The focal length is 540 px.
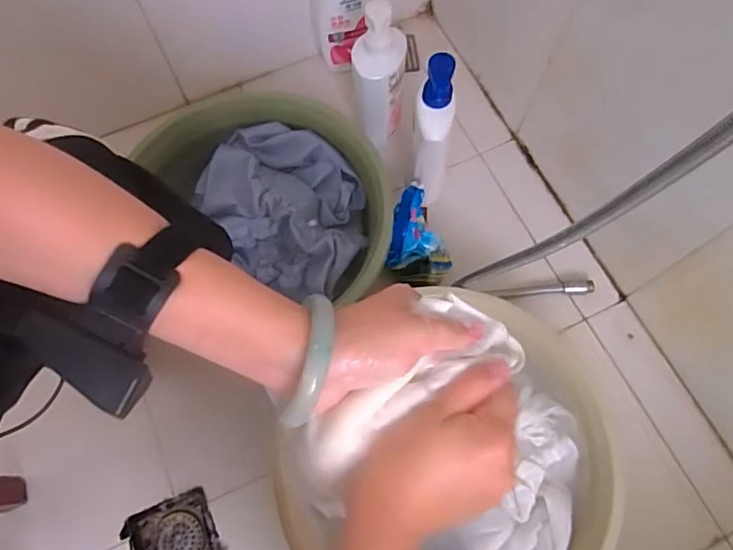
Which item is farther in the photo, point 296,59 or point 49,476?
point 296,59

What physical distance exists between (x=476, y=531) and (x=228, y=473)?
1.076 ft

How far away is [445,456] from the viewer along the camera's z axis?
11.75 inches

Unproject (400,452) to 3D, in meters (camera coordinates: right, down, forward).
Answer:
(0.019, 0.098, 0.304)

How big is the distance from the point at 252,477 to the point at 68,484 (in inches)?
9.36

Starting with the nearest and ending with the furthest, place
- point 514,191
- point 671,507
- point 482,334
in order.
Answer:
point 482,334
point 671,507
point 514,191

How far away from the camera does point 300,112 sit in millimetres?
745

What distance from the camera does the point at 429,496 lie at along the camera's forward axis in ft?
0.967

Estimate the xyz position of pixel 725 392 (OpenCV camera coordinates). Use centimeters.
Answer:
(43.2, 14.1, 66.6)

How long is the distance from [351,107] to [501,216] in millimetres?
334

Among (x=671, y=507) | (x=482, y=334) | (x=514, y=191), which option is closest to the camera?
(x=482, y=334)

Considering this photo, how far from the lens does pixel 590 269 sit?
80.4 centimetres

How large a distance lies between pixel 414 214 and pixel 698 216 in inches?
13.88

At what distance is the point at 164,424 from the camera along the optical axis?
0.727 m

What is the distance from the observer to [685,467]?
2.287 feet

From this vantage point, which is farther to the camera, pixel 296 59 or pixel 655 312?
pixel 296 59

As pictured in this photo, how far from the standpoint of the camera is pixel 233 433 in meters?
0.726

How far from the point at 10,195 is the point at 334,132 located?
519mm

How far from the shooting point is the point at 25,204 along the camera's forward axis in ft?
0.880

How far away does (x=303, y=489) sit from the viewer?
705 mm

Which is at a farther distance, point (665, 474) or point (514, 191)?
point (514, 191)

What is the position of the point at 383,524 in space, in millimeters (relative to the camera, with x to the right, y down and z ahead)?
(9, 132, 293)

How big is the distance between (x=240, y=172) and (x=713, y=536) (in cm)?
75.8
